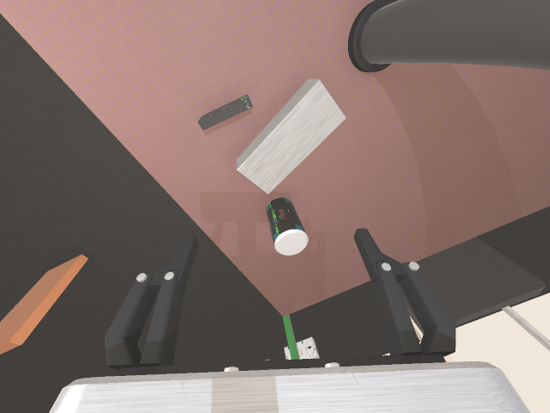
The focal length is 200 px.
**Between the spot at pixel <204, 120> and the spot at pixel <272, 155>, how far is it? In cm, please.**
11.8

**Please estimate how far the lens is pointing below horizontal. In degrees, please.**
55

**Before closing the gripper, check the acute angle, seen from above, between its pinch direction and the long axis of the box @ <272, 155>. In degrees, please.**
43

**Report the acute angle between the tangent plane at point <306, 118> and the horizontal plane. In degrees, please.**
0

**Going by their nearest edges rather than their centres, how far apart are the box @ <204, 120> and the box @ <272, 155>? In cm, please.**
4.6

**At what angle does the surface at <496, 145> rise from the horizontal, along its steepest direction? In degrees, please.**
0

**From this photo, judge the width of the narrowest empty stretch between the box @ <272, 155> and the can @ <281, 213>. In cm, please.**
4.6

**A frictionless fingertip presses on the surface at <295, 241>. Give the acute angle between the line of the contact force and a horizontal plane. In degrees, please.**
90

